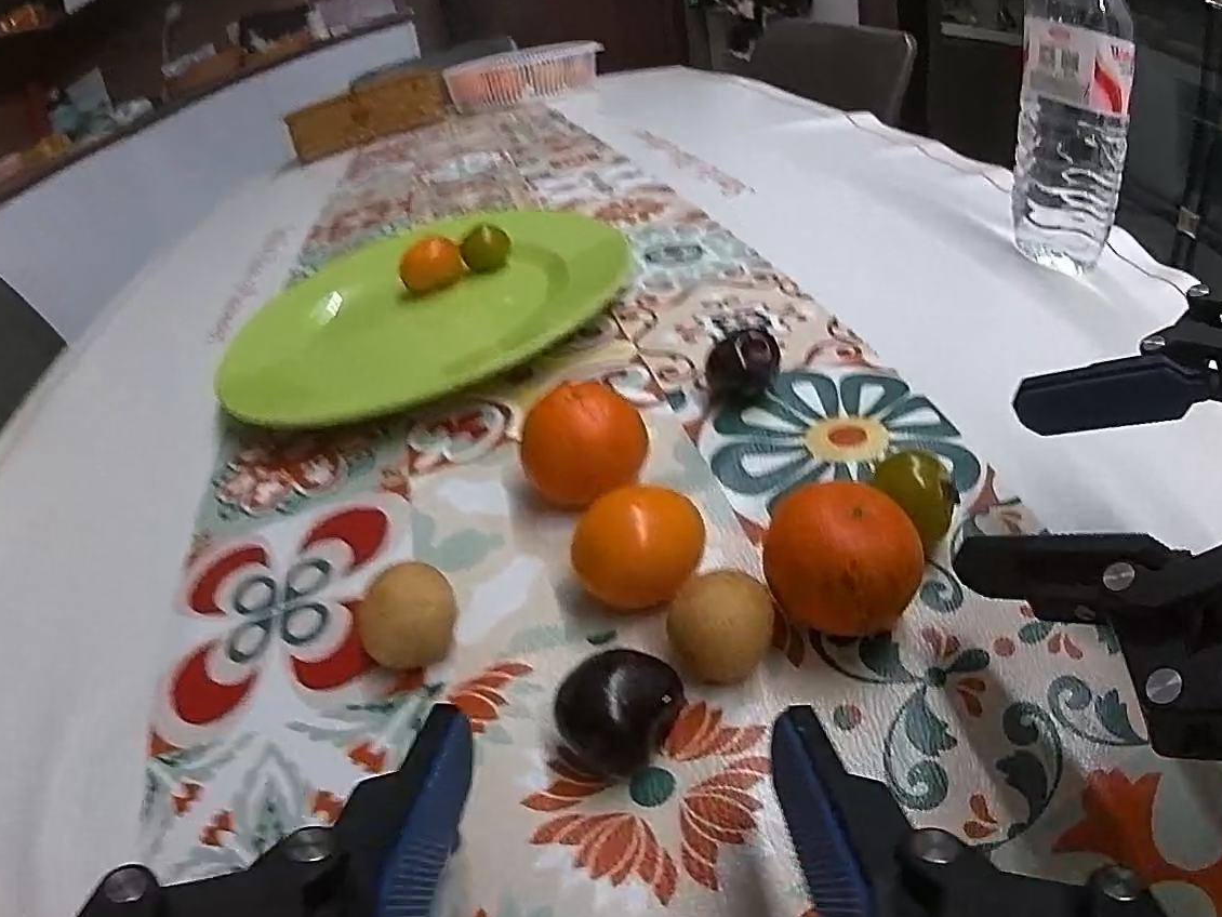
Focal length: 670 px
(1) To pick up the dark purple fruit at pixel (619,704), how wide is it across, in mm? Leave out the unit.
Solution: 25
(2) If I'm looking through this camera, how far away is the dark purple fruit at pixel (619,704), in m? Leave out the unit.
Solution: 0.138
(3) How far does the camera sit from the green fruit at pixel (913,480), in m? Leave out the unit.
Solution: 0.168
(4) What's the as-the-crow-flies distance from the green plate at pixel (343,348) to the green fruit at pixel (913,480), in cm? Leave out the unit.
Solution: 27.2
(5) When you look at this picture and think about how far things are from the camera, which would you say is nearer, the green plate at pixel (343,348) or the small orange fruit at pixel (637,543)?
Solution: small orange fruit
